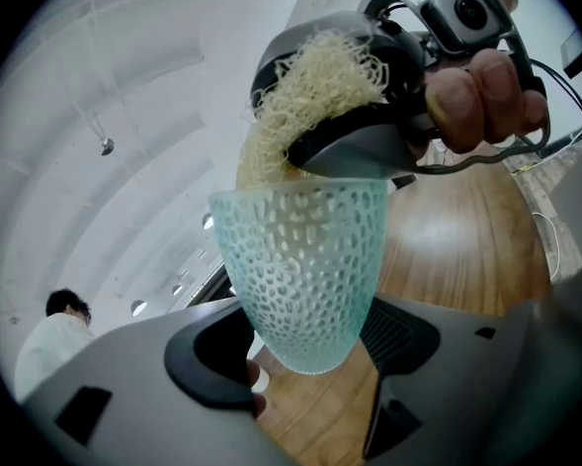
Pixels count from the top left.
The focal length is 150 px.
The pale green cup @ [301, 270] is at a depth of 0.2 ft.
The spot at pixel [200, 171] appears at a camera distance of 10.3 ft.
The spot at pixel [238, 131] lies at roughly 6.9 ft from the camera.
The pale green cup @ [301, 270] lies at a distance from the spot at pixel [436, 186] of about 1.7 ft.
